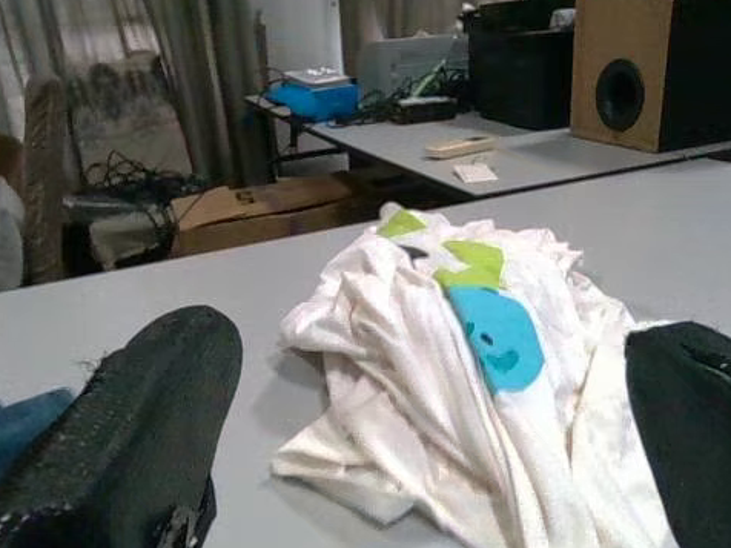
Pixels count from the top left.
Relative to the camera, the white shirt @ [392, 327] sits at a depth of 14.6in.
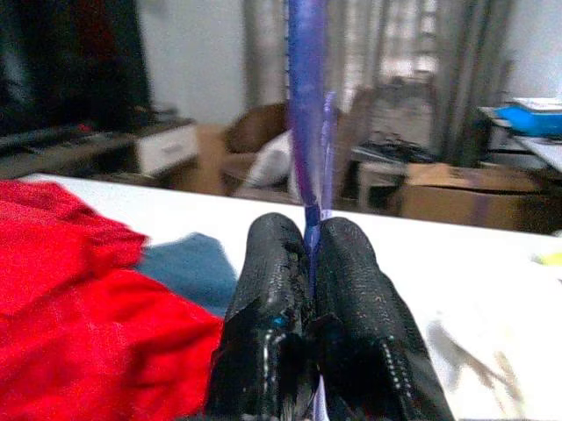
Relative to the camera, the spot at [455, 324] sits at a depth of 13.2in.
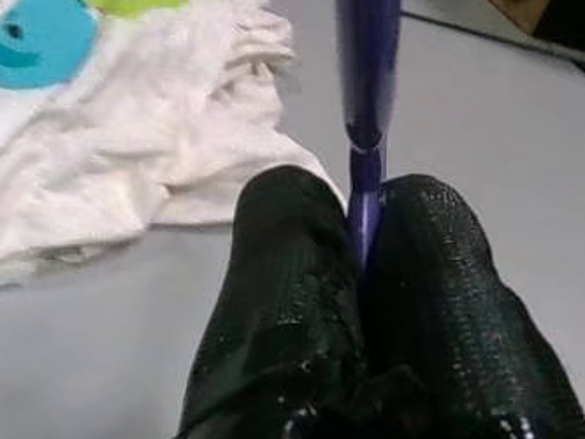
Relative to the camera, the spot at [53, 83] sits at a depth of 14.0in.
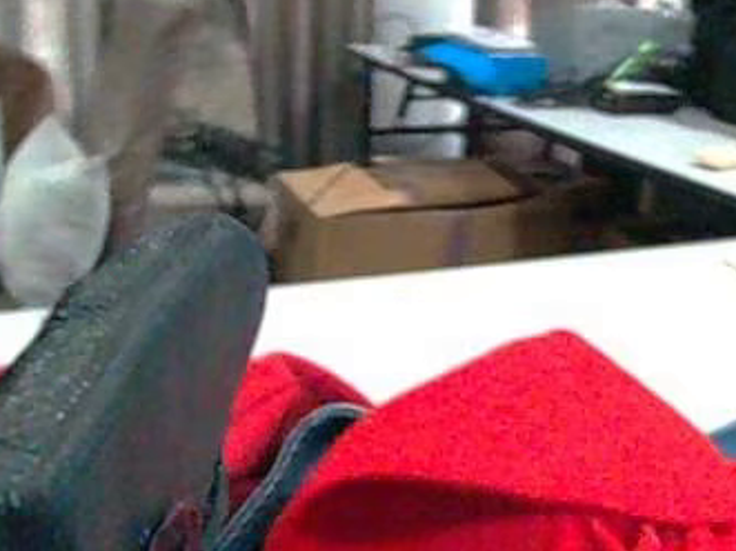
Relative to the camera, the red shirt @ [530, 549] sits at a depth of 7.6in.
